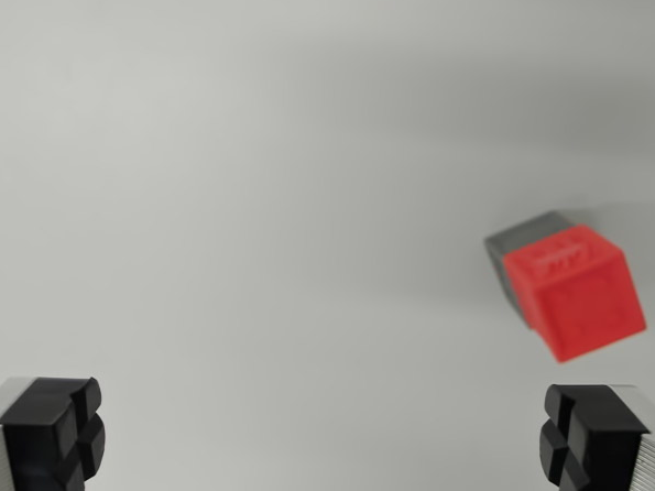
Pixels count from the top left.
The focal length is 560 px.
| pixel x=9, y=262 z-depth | 42.7 centimetres. |
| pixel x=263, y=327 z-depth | 44.2 centimetres. |
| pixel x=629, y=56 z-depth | 37.8 centimetres. |
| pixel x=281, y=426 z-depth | 47.0 centimetres. |
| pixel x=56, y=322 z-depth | 44.2 centimetres. |
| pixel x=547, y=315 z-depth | 32.4 centimetres. |
